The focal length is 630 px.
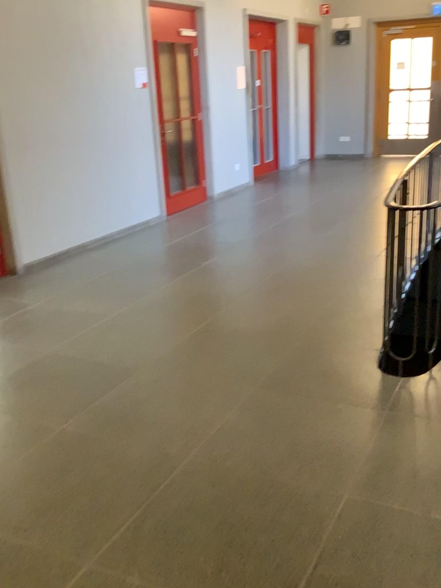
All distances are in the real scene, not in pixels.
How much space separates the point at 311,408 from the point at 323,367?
47 centimetres

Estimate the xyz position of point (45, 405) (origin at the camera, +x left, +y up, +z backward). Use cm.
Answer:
(88, -56, -322)

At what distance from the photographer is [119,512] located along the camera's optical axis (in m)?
2.40

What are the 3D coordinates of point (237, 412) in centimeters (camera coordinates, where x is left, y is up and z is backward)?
(-8, -57, -305)

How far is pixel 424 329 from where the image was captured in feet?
10.8

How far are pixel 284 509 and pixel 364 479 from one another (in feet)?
1.19

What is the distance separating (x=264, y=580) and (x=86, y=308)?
290 centimetres

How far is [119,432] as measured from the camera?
2.94 m

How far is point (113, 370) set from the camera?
11.7ft

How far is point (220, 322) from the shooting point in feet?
13.7

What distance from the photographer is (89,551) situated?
87.0 inches

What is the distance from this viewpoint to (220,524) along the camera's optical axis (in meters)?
2.30

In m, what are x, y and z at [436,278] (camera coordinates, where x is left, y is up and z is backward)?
(-1.16, 0.08, -3.35)

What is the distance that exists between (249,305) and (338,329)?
0.75 metres

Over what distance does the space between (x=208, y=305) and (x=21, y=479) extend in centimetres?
214

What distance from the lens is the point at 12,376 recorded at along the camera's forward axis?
11.7 ft

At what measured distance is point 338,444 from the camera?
8.99 ft
